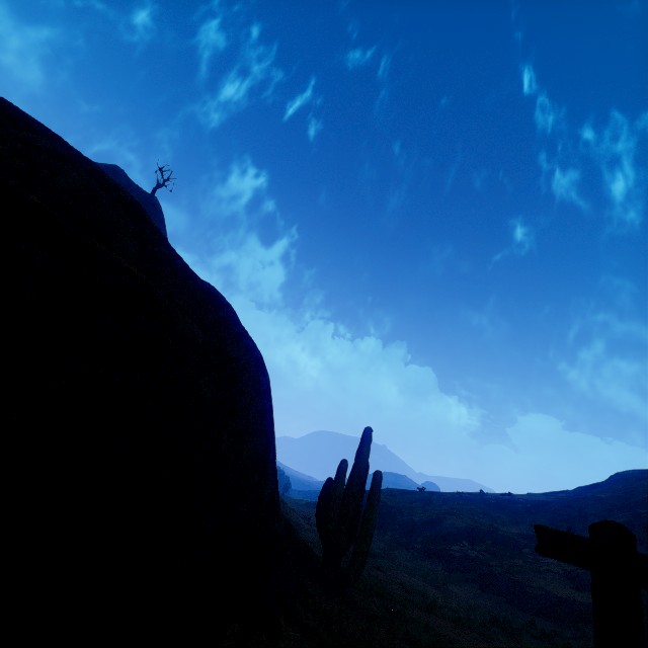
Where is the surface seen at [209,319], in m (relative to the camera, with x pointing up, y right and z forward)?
(0.11, -2.73, 7.70)

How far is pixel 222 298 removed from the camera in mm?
8820

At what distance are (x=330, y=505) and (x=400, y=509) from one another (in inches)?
1134

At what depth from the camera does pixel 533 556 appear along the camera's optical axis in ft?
65.7

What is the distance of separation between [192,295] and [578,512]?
38.0m

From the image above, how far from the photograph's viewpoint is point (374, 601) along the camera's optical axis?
348 inches

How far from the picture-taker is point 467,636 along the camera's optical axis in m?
8.73

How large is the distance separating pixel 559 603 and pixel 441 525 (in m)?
12.5

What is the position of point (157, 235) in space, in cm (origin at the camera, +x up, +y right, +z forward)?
(221, -415, 808)

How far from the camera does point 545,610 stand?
14.1 metres

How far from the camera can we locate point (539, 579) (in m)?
16.6

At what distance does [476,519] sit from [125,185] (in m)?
41.7

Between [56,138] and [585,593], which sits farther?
[585,593]

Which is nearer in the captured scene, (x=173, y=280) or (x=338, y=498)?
(x=173, y=280)

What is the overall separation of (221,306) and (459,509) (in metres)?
33.1

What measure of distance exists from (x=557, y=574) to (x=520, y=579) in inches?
106

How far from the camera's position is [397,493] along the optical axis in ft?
134

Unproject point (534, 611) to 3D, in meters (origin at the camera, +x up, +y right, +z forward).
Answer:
(-12.60, 9.23, 14.23)

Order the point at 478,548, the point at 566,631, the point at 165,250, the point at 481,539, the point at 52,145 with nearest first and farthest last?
the point at 52,145, the point at 165,250, the point at 566,631, the point at 478,548, the point at 481,539

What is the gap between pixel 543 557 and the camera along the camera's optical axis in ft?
64.9

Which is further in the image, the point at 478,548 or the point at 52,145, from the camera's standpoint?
the point at 478,548

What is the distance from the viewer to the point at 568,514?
96.5ft

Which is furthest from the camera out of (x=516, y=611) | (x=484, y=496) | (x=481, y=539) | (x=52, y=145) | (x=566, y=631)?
(x=484, y=496)
